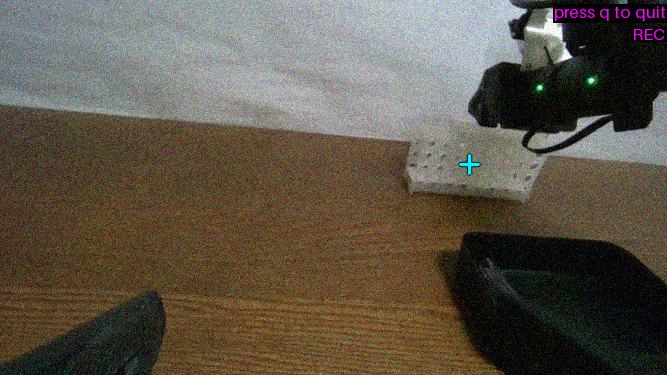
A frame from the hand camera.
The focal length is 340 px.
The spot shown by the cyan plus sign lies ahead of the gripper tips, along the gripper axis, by 36.5cm.
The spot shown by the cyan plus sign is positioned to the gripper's right.
